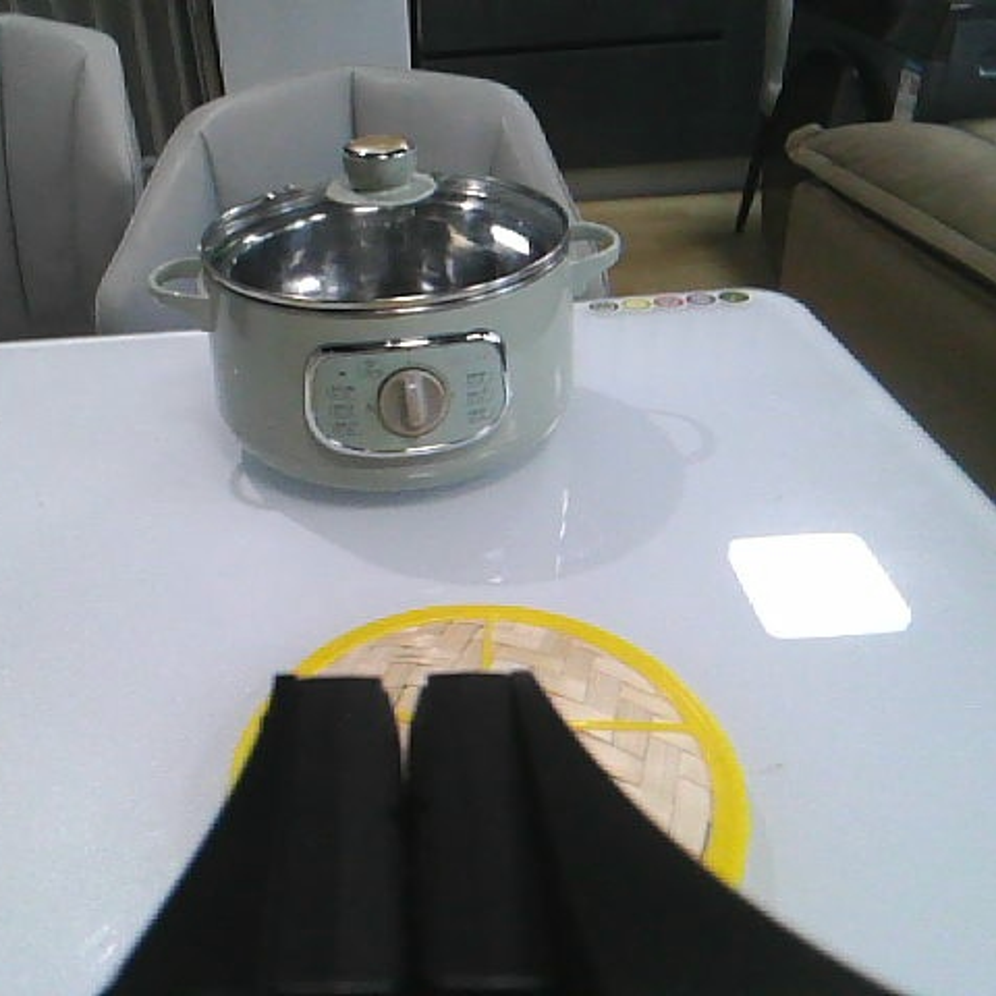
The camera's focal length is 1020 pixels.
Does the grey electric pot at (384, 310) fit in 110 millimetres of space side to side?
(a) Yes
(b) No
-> (b)
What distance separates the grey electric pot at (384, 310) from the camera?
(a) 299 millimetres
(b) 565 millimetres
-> (b)
